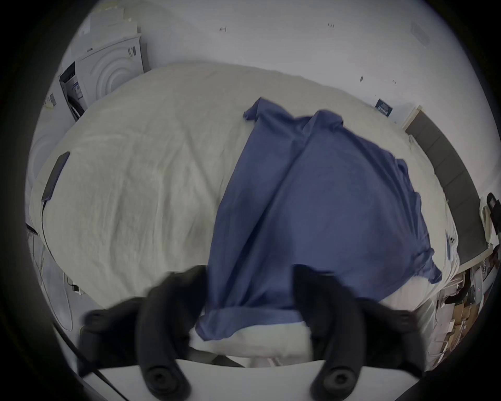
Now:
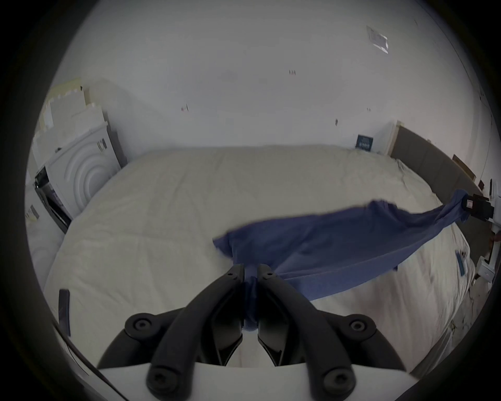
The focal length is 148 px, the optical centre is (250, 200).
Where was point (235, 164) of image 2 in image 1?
[263, 74]
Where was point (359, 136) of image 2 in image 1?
[380, 101]
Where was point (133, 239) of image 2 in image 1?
[161, 96]
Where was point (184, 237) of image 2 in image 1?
[213, 94]
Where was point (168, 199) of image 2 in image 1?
[200, 79]
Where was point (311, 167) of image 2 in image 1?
[330, 96]
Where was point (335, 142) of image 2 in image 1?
[356, 95]
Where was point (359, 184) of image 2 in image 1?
[370, 122]
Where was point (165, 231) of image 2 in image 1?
[195, 91]
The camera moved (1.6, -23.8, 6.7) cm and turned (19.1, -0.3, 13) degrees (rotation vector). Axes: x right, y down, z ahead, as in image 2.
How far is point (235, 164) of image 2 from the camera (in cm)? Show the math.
Same point in image 1: (263, 74)
Lens distortion: too large to triangulate
Depth by eye ≈ 65.3 cm
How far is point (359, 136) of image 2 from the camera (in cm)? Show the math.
Same point in image 1: (380, 101)
Lens distortion: too large to triangulate
Depth by eye ≈ 85.5 cm
